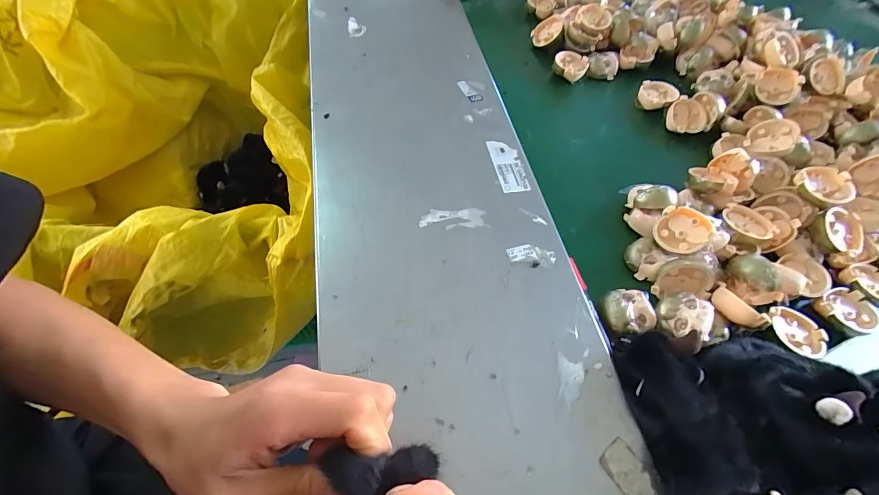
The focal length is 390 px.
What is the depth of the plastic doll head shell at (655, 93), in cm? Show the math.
Edge pixels: (636, 95), (680, 95)
Real size: about 6.2 cm
Size in pixels = 680 - 636 = 44 px
Distance = focal length * real size / size in pixels = 390 * 6.2 / 44 = 55.0 cm
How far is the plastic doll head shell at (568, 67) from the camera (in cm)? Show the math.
Edge pixels: (553, 60), (587, 71)
Real size: about 5.1 cm
Size in pixels = sqrt((587 - 553)^2 + (71 - 60)^2) = 36 px
Distance = focal length * real size / size in pixels = 390 * 5.1 / 36 = 55.2 cm
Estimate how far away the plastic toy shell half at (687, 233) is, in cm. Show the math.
Edge pixels: (652, 230), (716, 230)
Real size: about 6.3 cm
Size in pixels = 716 - 652 = 64 px
Distance = focal length * real size / size in pixels = 390 * 6.3 / 64 = 38.4 cm
